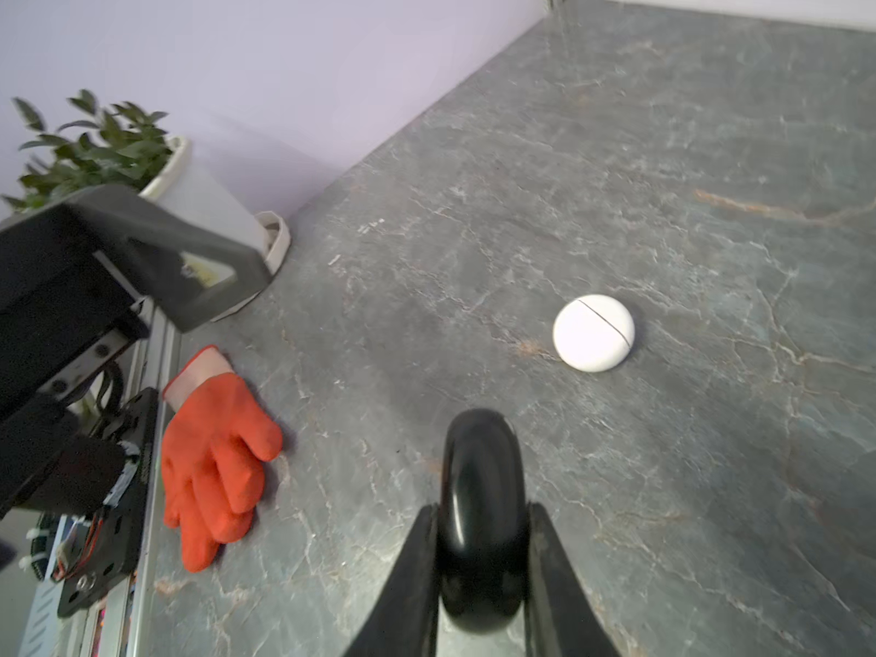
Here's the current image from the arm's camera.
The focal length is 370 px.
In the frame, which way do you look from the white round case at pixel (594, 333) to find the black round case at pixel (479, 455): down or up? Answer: down
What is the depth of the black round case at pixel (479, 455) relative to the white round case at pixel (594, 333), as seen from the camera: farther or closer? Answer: closer
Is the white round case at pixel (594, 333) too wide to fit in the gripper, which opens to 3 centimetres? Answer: yes
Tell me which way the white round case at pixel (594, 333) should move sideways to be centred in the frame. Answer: left
